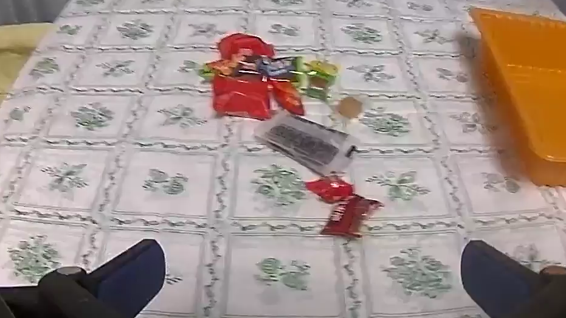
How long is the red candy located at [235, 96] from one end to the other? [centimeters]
5.5 centimeters
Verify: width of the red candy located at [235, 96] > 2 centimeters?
Yes
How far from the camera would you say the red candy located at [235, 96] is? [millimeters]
429 millimeters
